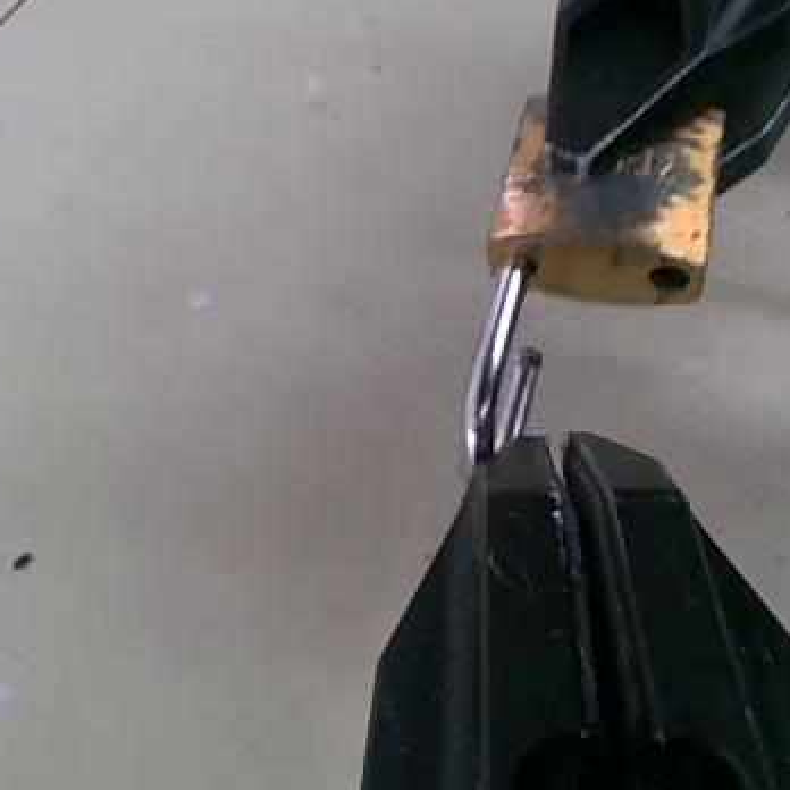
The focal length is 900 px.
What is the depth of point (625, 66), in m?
0.10
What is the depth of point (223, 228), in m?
0.21
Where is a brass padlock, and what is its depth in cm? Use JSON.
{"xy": [620, 232], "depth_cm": 9.7}
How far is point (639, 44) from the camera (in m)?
0.10
